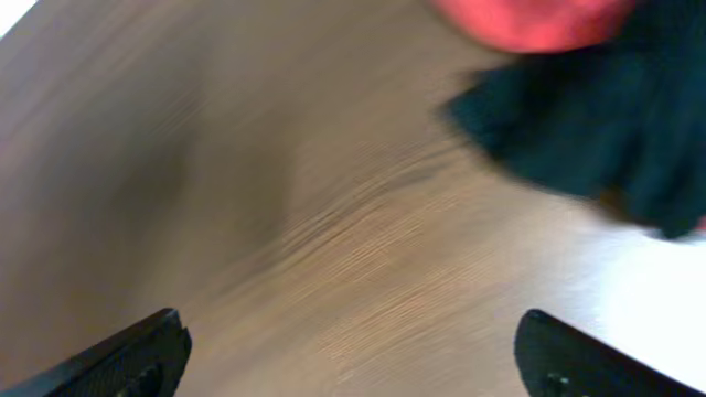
[request] Suppose you drive the end effector forward by 240 millimetres. Would you still come up short of the dark cloth @ (587, 116)?
[reply] nope
[request] right shift needed to reach the dark cloth @ (587, 116)?
[reply] yep
